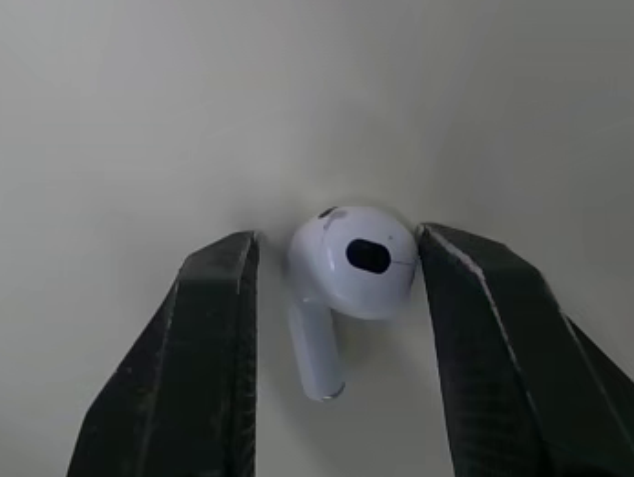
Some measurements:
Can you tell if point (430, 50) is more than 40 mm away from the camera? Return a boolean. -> true
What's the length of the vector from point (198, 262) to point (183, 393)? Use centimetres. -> 1.9 cm
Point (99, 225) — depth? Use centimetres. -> 10.6 cm
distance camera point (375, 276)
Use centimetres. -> 9.1 cm
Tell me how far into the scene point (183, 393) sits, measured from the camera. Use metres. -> 0.066 m
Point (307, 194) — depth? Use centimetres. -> 10.2 cm
